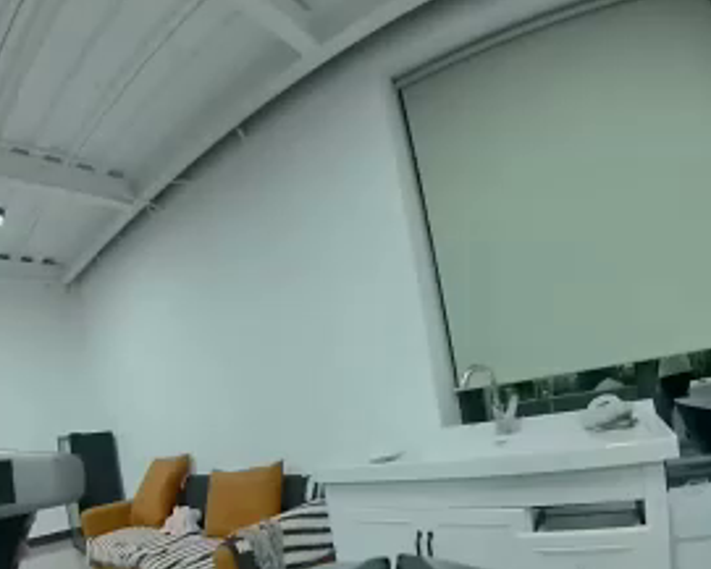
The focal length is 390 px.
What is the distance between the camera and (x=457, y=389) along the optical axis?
1.676 metres

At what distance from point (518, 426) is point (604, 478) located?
1.725 ft

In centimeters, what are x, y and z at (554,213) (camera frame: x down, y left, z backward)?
(-31.9, -82.2, -155.4)

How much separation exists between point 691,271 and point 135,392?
3720 millimetres

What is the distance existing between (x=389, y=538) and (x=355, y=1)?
2.405 m

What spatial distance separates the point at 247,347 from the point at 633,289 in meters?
1.945

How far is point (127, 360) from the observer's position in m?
3.172

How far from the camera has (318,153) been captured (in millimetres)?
2141

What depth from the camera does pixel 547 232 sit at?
156.3 cm

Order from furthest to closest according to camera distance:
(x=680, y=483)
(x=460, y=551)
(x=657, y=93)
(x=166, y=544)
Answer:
1. (x=166, y=544)
2. (x=657, y=93)
3. (x=680, y=483)
4. (x=460, y=551)

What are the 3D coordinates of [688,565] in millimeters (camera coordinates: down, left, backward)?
(904, -1135, -851)

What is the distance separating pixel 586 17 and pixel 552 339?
1551mm

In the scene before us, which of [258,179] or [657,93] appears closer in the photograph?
[657,93]

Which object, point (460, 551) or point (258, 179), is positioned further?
point (258, 179)

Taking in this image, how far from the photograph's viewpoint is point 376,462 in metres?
1.139

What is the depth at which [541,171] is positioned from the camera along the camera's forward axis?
1.616m

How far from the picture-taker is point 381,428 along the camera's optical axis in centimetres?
163.3

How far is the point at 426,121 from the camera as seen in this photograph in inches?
78.78

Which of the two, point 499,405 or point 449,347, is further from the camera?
point 449,347

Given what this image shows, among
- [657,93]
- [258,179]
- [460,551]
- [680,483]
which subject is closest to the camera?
[460,551]

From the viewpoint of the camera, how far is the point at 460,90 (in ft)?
6.287

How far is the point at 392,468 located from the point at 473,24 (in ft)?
6.615

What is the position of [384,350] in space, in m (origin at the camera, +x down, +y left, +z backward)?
(0.282, -0.124, -1.697)
